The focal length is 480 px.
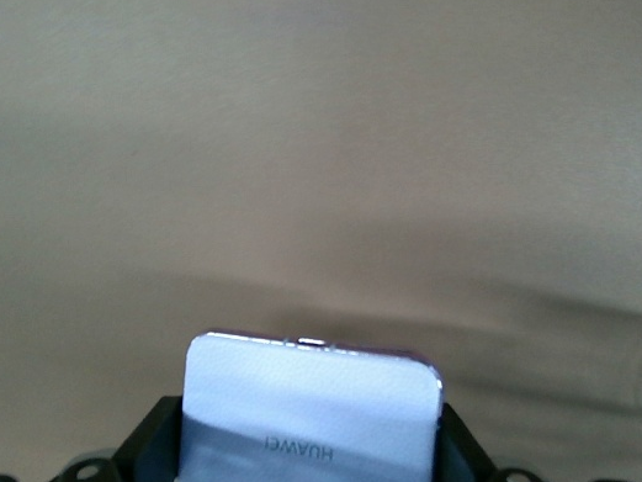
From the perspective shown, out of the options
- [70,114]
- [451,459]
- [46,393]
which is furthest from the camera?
[46,393]

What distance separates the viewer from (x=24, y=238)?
215mm

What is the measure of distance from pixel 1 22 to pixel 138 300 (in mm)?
126

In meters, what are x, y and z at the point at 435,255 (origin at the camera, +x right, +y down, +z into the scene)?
(0.049, 0.006, 0.203)

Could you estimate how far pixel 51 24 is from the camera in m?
0.197

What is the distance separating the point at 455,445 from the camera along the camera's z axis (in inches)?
4.72

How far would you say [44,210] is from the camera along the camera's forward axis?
212mm

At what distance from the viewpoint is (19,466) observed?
237mm

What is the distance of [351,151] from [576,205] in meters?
0.097

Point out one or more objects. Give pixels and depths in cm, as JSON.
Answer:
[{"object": "phone", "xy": [311, 438], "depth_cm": 13.2}]

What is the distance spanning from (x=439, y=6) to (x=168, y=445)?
18.3 cm

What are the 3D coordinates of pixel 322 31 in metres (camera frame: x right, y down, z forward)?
(0.001, -0.084, 0.190)

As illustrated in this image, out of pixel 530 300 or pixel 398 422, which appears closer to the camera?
pixel 398 422

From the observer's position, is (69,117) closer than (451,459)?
No

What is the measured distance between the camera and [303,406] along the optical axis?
0.133 meters

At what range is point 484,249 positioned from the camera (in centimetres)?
20.1

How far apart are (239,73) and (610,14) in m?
0.149

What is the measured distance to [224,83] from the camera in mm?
197
